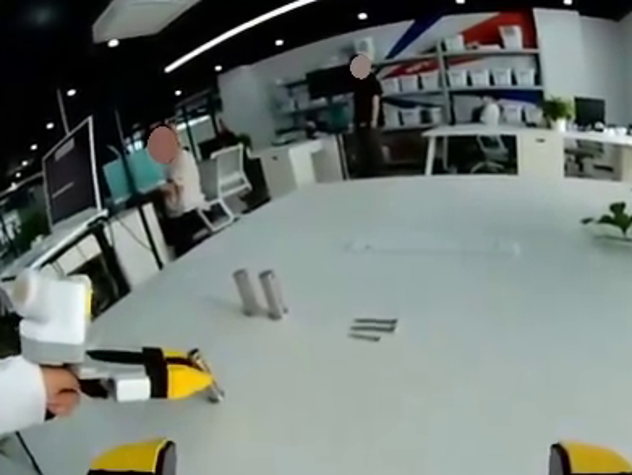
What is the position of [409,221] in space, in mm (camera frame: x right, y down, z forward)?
(193, -37, 701)

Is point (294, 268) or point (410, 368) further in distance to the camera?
point (294, 268)

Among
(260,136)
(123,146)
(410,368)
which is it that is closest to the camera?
(410,368)

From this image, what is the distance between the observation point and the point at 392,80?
17.213ft

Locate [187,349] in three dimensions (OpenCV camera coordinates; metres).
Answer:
(-0.176, 0.143, 0.421)

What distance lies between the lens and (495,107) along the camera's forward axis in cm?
412.0

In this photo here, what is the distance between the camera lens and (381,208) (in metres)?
0.825

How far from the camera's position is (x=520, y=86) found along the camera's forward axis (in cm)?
422.3

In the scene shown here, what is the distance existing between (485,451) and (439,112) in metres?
5.623

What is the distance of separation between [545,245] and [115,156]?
2133 millimetres

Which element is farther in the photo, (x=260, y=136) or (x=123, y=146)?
(x=260, y=136)

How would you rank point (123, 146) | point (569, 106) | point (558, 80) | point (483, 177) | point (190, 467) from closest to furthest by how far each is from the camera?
point (190, 467) → point (483, 177) → point (123, 146) → point (569, 106) → point (558, 80)

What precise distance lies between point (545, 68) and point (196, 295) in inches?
222.96

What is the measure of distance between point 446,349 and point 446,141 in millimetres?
4310

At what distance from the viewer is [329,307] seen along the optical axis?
0.446 meters

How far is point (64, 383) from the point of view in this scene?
20.8 centimetres

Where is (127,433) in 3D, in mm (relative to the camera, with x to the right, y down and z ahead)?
(-211, 198, 285)

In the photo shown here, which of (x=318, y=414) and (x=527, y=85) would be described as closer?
(x=318, y=414)

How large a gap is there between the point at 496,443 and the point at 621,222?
1.470ft

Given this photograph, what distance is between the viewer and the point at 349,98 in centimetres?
411.9

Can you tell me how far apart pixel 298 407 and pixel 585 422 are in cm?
25.9

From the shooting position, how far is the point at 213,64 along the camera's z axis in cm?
567.6

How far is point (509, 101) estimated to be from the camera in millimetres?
4409
